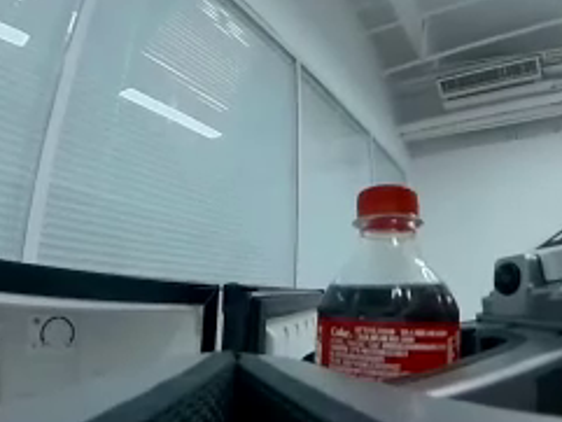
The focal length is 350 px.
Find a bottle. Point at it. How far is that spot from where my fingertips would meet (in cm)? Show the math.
Where the fingertips would meet: pixel (259, 355), depth ≈ 11.0 cm
Bottle: pixel (390, 301), depth ≈ 13.1 cm
Forward = object depth - fingertip depth = 13.1 - 11.0 = 2.1 cm
Right of the fingertips ≈ 5.4 cm
Down from the fingertips ≈ -1.0 cm
Total distance = sqrt(forward^2 + right^2 + down^2) = sqrt(2.1^2 + 5.4^2 + (-1.0)^2) = 5.9 cm
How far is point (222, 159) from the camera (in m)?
1.192
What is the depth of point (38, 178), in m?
0.710
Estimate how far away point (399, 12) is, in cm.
237.7
